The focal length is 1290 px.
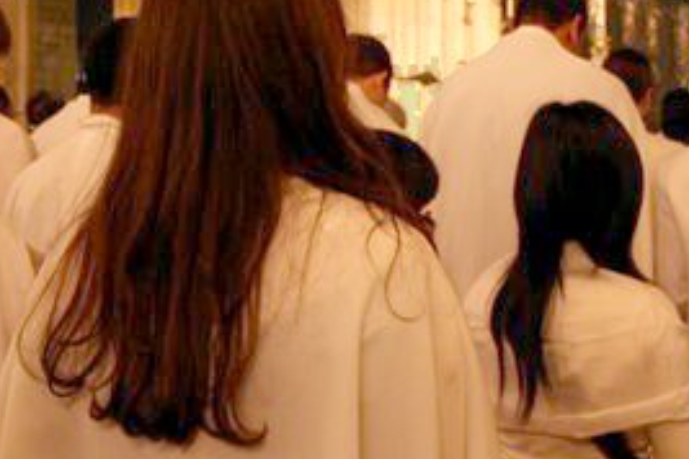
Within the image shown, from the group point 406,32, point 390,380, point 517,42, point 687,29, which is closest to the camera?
point 390,380

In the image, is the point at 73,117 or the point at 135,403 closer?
the point at 135,403

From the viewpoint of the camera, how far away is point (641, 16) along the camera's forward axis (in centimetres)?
2223

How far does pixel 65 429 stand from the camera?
154 cm

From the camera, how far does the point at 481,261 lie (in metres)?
4.80

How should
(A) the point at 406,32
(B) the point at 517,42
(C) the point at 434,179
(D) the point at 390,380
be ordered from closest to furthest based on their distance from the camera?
(D) the point at 390,380 < (C) the point at 434,179 < (B) the point at 517,42 < (A) the point at 406,32

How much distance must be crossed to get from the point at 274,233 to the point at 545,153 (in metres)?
1.07

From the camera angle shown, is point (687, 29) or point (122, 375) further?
point (687, 29)

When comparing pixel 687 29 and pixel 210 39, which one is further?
pixel 687 29

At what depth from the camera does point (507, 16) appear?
62.5ft

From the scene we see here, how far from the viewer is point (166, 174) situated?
1428mm

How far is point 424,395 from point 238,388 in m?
0.20

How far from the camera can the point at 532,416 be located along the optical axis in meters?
2.39

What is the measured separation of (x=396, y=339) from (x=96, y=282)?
344 millimetres

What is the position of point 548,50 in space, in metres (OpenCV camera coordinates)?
(0.74, -0.65, 4.65)

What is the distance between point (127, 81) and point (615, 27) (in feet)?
66.6

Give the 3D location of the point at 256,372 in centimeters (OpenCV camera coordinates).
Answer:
(-9, 15, 142)

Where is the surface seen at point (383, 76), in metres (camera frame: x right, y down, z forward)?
(0.16, -0.65, 5.42)

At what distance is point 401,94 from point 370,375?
1469cm

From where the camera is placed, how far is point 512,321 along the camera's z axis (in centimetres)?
240

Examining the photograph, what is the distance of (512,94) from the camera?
4.70 m

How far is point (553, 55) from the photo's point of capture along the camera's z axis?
464cm

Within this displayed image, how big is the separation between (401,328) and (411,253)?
8 cm
